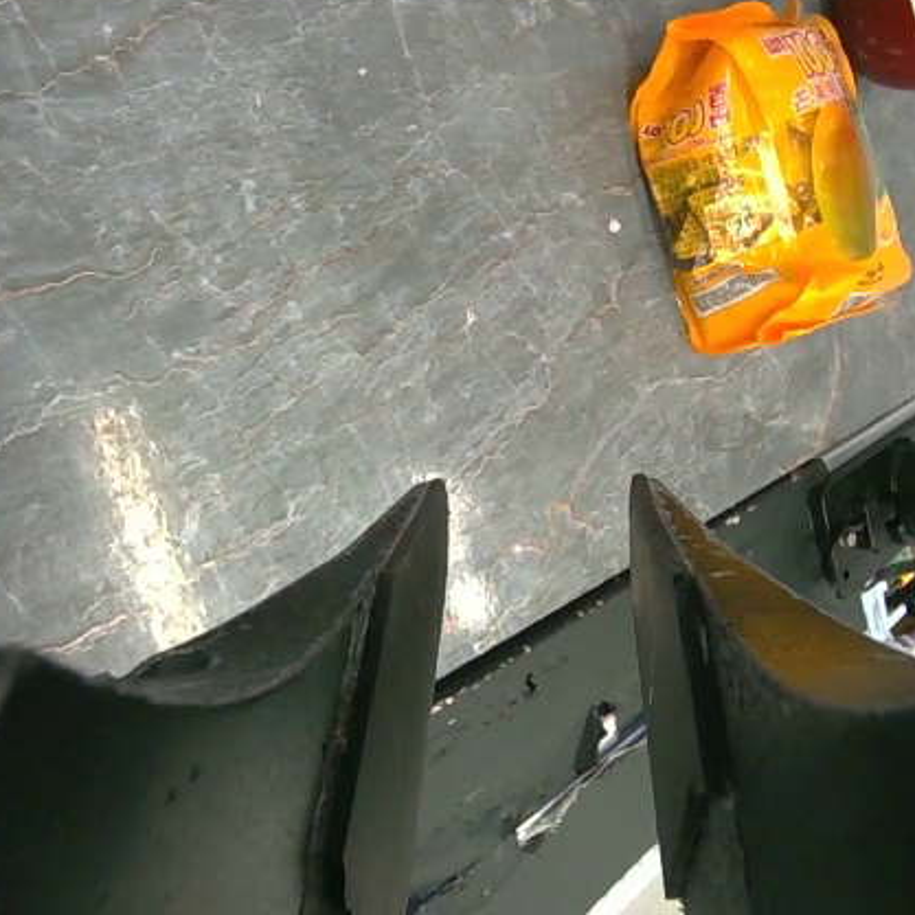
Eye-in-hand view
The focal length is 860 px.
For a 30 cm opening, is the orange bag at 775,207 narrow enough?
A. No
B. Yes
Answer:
B.
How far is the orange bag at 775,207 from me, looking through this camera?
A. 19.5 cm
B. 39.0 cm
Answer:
B.
